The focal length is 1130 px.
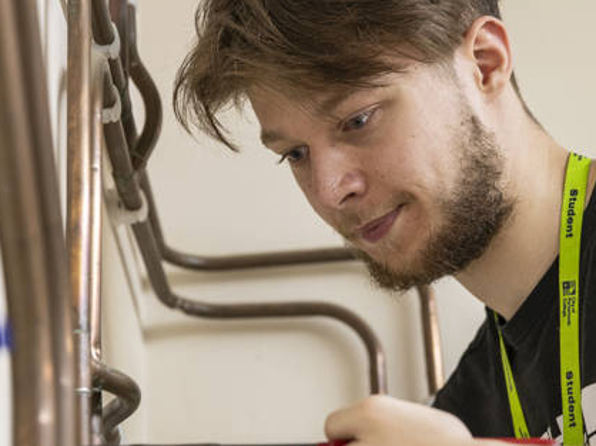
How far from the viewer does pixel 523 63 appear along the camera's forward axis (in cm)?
166

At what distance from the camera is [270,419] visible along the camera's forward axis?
1.50m

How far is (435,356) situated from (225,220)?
1.18ft

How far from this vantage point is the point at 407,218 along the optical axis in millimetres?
1100

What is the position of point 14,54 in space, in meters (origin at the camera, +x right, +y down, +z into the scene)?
(-0.16, -0.09, 0.63)

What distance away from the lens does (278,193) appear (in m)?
1.61

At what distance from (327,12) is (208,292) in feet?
1.89

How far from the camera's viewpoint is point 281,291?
157 cm

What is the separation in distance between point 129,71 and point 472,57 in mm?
364

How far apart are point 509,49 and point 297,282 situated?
513 mm

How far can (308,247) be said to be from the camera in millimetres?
1585

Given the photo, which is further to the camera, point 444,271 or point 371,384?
point 371,384

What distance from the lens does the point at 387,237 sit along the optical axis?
1.12 metres

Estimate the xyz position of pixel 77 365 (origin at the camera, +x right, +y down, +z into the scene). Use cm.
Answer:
(-15, 10, 79)

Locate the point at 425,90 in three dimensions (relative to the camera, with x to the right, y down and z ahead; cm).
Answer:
(12, -13, 109)

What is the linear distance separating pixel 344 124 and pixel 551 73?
69cm

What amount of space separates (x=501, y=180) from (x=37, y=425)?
64 centimetres

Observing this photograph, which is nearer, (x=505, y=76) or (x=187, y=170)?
(x=505, y=76)

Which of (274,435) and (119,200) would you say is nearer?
(119,200)

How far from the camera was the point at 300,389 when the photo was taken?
1519 mm

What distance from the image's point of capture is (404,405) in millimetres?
708
